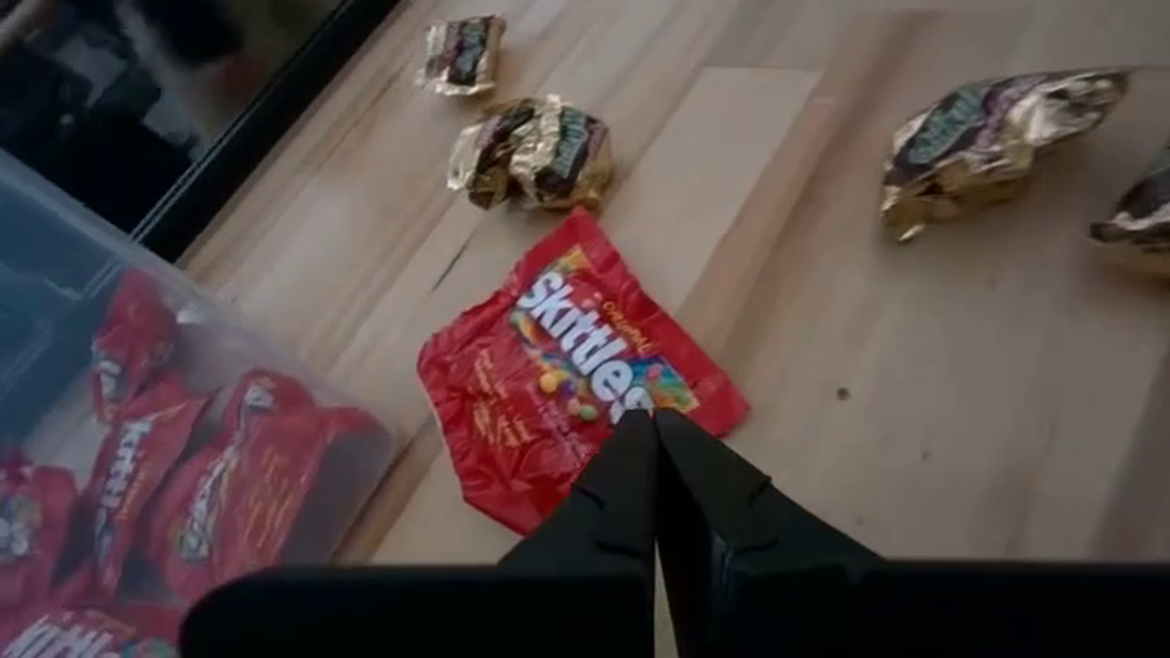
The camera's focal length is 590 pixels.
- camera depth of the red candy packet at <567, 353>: 6 in
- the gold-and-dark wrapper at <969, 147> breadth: 1 in
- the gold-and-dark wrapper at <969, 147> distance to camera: 5 in
